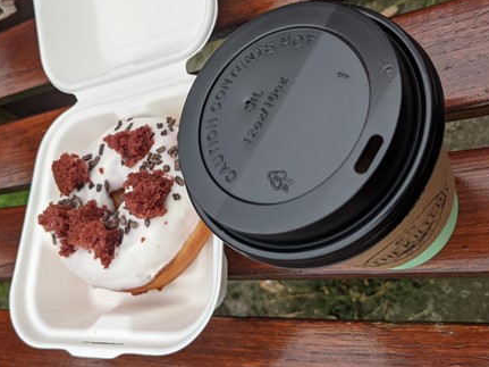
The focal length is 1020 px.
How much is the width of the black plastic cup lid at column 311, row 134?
I'd put it at 9.1 cm.
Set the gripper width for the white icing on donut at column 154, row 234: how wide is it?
Around 7.5 cm, I'd say.
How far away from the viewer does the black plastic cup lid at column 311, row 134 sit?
That's 33.7 cm.
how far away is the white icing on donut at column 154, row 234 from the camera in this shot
Around 43.6 cm.
